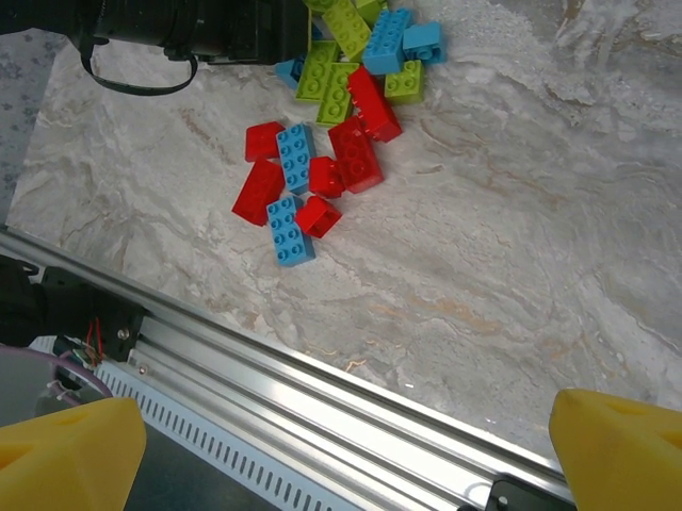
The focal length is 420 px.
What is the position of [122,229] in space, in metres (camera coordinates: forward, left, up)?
(0.529, 0.282, 0.034)

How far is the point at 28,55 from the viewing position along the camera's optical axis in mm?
671

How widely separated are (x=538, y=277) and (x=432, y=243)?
0.291 ft

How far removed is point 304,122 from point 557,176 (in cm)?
24.7

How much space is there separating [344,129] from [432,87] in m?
0.09

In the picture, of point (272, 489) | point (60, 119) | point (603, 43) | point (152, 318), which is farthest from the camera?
point (60, 119)

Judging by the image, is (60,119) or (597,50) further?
(60,119)

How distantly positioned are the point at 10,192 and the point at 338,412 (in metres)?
0.67

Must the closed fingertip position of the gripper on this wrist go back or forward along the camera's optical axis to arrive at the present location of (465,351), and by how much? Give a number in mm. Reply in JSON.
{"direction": "forward", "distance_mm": 245}

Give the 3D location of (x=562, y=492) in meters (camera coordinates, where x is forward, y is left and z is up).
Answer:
(0.300, -0.160, -0.173)

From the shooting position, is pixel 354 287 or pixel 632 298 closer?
pixel 632 298

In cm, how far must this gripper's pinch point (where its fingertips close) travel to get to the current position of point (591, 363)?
27.8

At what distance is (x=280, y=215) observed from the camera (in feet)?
1.33

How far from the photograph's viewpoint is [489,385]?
32.7cm

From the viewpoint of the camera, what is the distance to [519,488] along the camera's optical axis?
0.30 meters

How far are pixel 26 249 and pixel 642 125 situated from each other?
76.1 centimetres

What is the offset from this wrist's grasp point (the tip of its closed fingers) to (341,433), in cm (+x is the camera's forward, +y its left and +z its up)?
(28.1, 0.2, -12.5)

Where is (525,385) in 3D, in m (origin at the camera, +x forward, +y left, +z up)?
(0.316, -0.140, -0.099)

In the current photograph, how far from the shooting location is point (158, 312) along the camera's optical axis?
48.8cm

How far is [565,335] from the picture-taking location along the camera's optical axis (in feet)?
1.01

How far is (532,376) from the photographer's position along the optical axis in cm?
31.5

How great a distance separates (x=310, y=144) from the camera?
0.41 metres

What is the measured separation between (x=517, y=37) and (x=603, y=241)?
187 millimetres

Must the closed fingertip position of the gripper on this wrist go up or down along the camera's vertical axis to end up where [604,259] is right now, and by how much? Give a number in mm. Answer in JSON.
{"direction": "up", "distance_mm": 33}

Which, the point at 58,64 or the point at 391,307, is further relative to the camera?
the point at 58,64

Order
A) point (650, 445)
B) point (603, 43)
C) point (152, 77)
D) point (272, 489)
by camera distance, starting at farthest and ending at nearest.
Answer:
point (152, 77)
point (272, 489)
point (603, 43)
point (650, 445)

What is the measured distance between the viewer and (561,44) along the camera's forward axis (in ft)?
1.10
